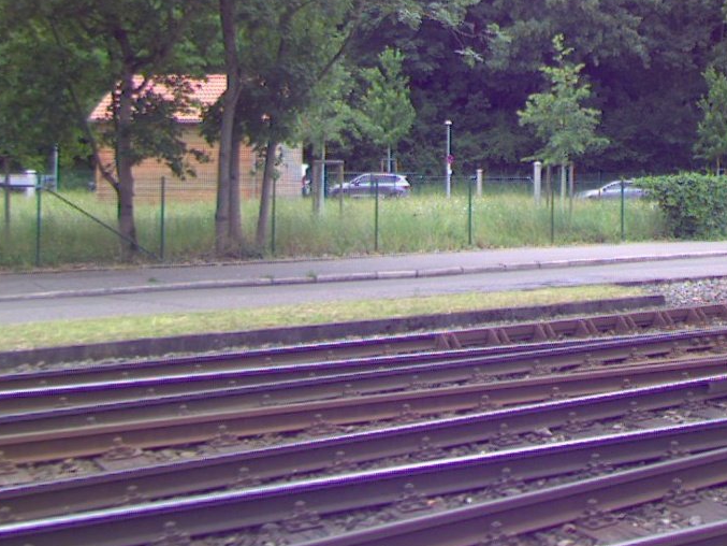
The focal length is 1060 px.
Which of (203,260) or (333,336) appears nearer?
(333,336)

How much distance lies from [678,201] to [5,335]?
862 inches

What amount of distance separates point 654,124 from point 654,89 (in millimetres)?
2061

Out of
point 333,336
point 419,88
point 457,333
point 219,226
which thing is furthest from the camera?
point 419,88

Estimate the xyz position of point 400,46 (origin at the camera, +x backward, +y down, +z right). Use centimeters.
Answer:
(-5561, -1151, 200)

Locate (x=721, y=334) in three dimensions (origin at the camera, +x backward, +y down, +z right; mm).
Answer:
(-10151, 608, 3521)

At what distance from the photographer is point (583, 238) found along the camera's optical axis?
25.7 meters

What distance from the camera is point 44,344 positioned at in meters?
9.42

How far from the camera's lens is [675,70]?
199 ft

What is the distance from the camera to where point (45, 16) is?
21119 mm

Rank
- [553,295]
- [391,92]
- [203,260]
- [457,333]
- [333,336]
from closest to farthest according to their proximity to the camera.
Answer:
[333,336] < [457,333] < [553,295] < [203,260] < [391,92]

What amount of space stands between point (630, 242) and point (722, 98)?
109 ft

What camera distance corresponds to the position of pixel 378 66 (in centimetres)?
5952

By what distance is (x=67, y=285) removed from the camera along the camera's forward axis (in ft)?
57.1

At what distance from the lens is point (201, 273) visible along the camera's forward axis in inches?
725

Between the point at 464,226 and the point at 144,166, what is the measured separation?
635 inches

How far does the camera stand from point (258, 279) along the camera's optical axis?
57.0 feet

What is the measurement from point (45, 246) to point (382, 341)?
40.5 ft

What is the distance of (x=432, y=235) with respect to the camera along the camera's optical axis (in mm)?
24605

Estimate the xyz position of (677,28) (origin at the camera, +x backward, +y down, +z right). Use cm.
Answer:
(-5737, -1322, 1777)

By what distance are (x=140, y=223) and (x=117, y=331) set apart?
14.0 metres

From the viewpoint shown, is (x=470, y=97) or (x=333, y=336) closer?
(x=333, y=336)
